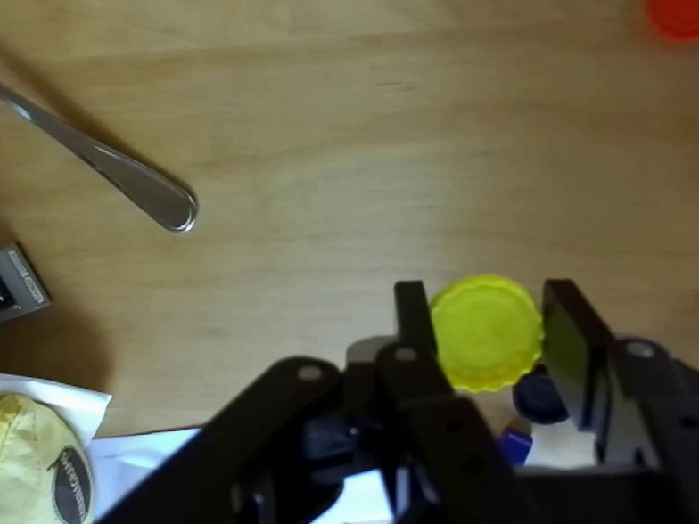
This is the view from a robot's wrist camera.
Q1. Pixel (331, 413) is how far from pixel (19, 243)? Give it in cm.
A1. 29.1 cm.

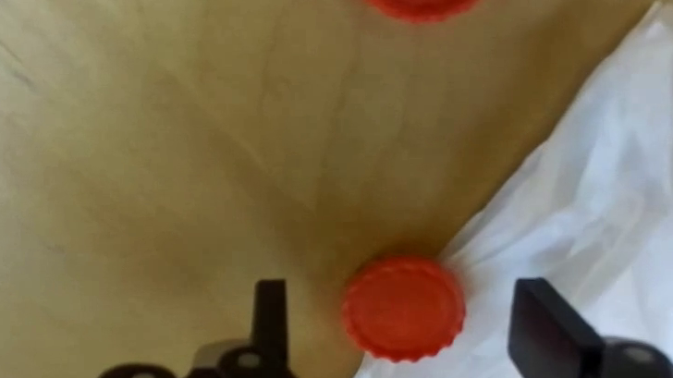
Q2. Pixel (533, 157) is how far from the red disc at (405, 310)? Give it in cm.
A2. 5.0 cm.

